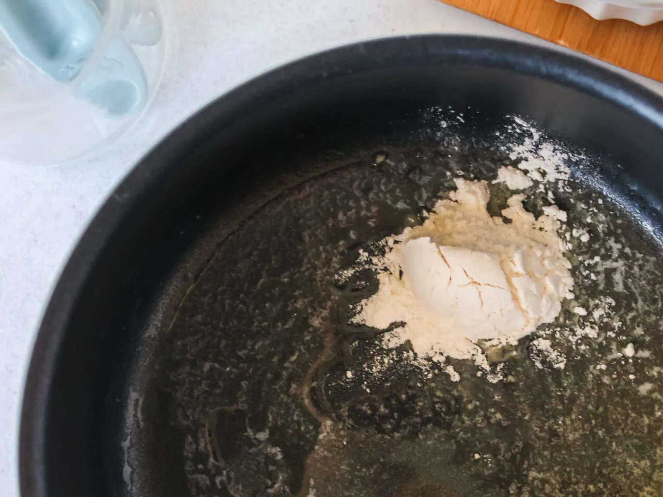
- Straight-line distance, point (452, 263) to the pile of flour at (471, 273)?
- ~0.6 centimeters
- is point (452, 263) closer than 70 centimeters to the camera
- yes
- From this vantage point, how far off is the pile of flour at (471, 273)?
- ~28.9 centimeters
- what is distance of point (313, 367) to the camera
- ~30.0 centimeters
- Kindly provide the distance between point (35, 127) and point (313, 367).
- ~10.3 centimeters
- Let me know whether point (218, 0) is farther from the camera than 70 centimeters.
- no
- How far into the scene is point (35, 127), counting from the camera?
- ~29.3 centimeters
